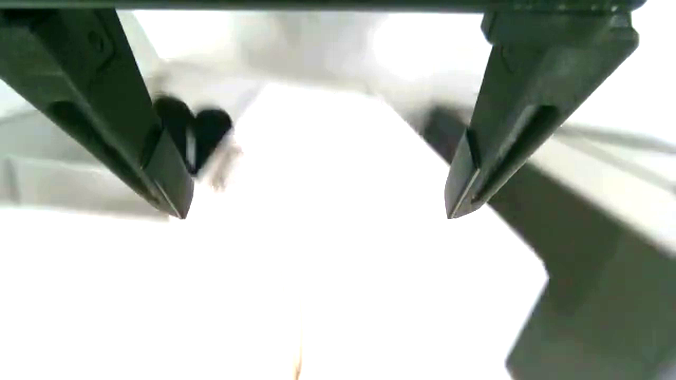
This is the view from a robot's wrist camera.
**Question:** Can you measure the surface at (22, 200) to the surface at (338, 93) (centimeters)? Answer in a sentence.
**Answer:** Going straight from the surface at (22, 200) to the surface at (338, 93) covers 32 cm.

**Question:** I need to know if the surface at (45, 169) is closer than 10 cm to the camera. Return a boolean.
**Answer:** False

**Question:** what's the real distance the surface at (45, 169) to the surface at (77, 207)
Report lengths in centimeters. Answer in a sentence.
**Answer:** Measured point to point, the surface at (45, 169) and the surface at (77, 207) are 3 cm apart.

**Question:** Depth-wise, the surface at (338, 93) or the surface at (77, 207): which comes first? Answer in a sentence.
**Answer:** Of the surface at (338, 93) and the surface at (77, 207), the shallower in depth is the surface at (77, 207).

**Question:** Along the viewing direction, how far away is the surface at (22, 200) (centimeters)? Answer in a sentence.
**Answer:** The photo places the surface at (22, 200) at a depth of 24 cm.

